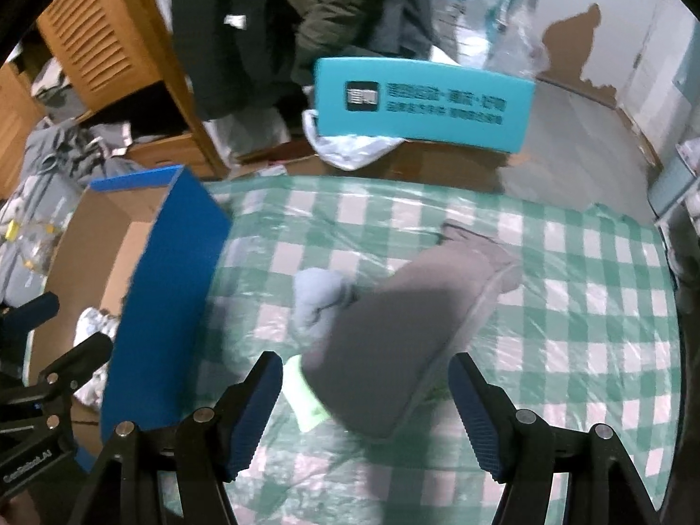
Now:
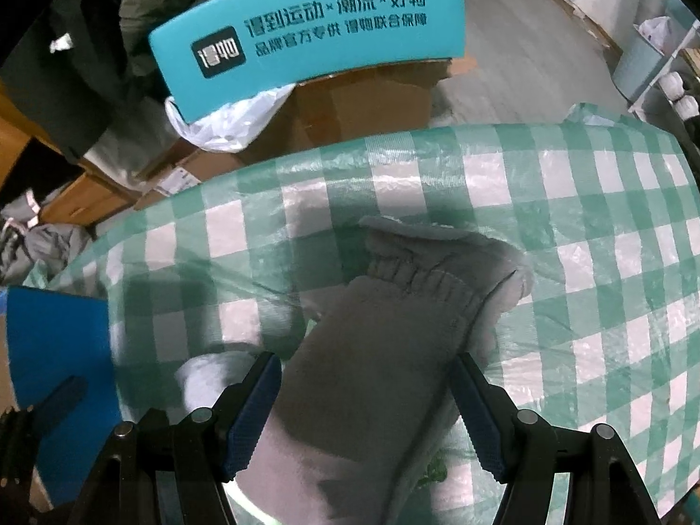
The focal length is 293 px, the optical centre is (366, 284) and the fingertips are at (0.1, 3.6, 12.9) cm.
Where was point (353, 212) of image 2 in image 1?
[432, 225]
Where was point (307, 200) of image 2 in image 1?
[408, 209]
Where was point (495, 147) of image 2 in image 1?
[519, 212]
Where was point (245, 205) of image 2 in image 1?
[369, 200]
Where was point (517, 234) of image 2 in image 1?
[521, 264]
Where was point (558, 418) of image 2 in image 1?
[530, 390]
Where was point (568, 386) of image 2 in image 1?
[540, 370]
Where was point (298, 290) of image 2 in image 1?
[388, 257]
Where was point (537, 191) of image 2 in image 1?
[539, 243]
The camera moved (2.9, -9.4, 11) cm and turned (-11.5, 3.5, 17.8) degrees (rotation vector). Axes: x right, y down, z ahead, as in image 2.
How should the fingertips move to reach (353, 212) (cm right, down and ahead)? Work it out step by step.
Same point in image 1: (432, 225)
Lens distortion: small
Without the rotation = (432, 225) rotated by (11.5, -3.5, -17.8) degrees = (386, 146)
Parallax in y = 146 - 212 = -66 px
Pixels from centre = 146 - 284 = -138 px
Depth = (focal length × move down - pixels from centre × move ahead) / parallax = (293 × (-9.4) - (-138) × 11) / (-66) = (-2754.2 - (-1518)) / (-66) = -1236.2 / (-66) = 18.7 cm
Right of the camera = (x - centre x) × depth / focal length = (353 - 366) × 18.7 / 293 = -0.8 cm
Down from the camera = (y - centre y) × depth / focal length = (212 - 284) × 18.7 / 293 = -4.6 cm
Offset = (right, down, depth) - fingertips = (-0.8, -4.6, 18.7) - (0.1, 3.6, 12.9) = (-0.9, -8.2, 5.8) cm
Between the fingers? no
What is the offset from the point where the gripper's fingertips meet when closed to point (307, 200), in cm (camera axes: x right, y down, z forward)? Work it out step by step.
Same point in image 1: (408, 209)
Lens distortion: small
Without the rotation = (408, 209) rotated by (11.5, -3.5, -17.8) degrees = (356, 136)
Parallax in y = 136 - 200 = -64 px
Pixels from centre = 136 - 284 = -148 px
Depth = (focal length × move down - pixels from centre × move ahead) / parallax = (293 × (-9.4) - (-148) × 11) / (-64) = (-2754.2 - (-1628)) / (-64) = -1126.2 / (-64) = 17.6 cm
Right of the camera ≈ -3.7 cm
Down from the camera ≈ -5.2 cm
Offset = (right, down, depth) - fingertips = (-3.7, -5.2, 17.6) - (0.1, 3.6, 12.9) = (-3.8, -8.8, 4.7) cm
Between the fingers? no
